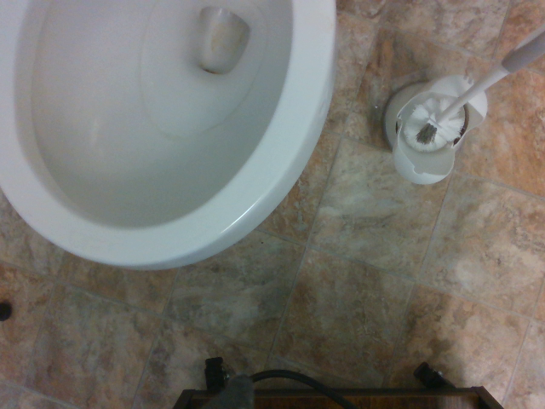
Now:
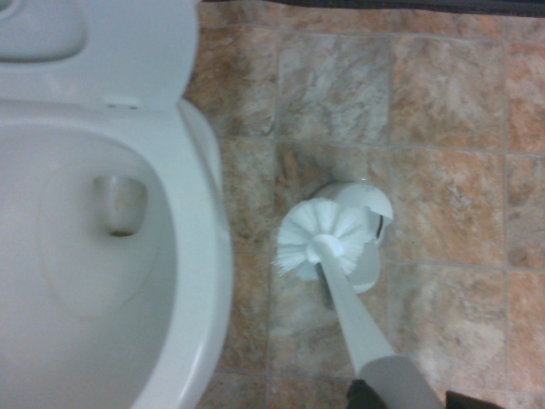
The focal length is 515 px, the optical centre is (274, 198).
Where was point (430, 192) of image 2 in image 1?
[519, 115]
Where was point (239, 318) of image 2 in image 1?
[297, 187]
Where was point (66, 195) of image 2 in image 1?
[175, 14]
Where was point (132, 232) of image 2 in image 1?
[222, 72]
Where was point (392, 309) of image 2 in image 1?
[445, 218]
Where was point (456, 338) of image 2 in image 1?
[497, 258]
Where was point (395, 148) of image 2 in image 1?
[497, 63]
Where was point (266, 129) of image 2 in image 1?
[373, 12]
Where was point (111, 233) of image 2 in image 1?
[203, 68]
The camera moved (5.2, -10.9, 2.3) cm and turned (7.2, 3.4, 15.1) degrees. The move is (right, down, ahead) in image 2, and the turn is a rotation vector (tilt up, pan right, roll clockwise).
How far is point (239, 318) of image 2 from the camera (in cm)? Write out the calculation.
Match in image 1: (297, 187)
Lens distortion: small
Corrected for the turn = (297, 187) rotated by (-7.2, -3.4, -15.1) degrees = (272, 250)
Parallax in y = 250 - 318 = -68 px
Pixels from centre = 250 - 198 = 52 px
Depth = (focal length * move down - pixels from centre * move ahead) / parallax = (515 * (-10.9) - 52 * 2.3) / (-68) = (-5613.5 - 119.6) / (-68) = -5733.1 / (-68) = 84.3 cm
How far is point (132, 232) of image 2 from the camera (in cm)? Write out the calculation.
Match in image 1: (222, 72)
Lens distortion: small
Corrected for the turn = (222, 72) rotated by (-7.2, -3.4, -15.1) degrees = (170, 159)
Parallax in y = 159 - 232 = -73 px
Pixels from centre = 159 - 198 = -39 px
Depth = (focal length * move down - pixels from centre * move ahead) / parallax = (515 * (-10.9) - (-39) * 2.3) / (-73) = (-5613.5 - (-89.7)) / (-73) = -5523.8 / (-73) = 75.7 cm
